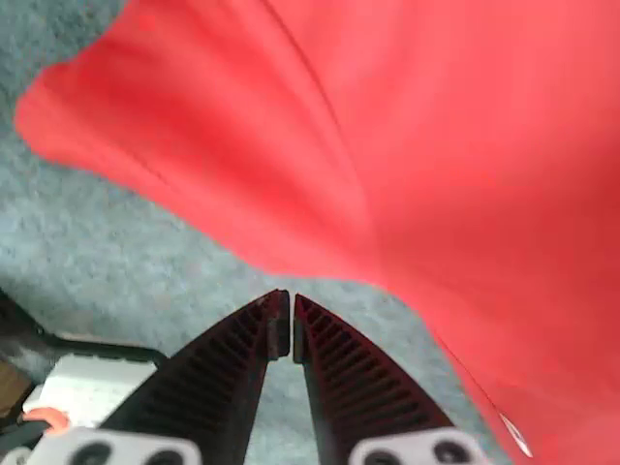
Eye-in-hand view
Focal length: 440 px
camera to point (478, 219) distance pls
The camera sees point (478, 219) at a depth of 6.7 in.
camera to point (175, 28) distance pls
The camera sees point (175, 28) at a depth of 5.7 in.
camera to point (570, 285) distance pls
The camera sees point (570, 285) at a depth of 7.2 in.
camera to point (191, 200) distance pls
The camera sees point (191, 200) at a depth of 6.7 in.
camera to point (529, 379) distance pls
The camera sees point (529, 379) at a depth of 8.2 in.
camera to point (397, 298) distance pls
The camera sees point (397, 298) at a depth of 7.7 in.
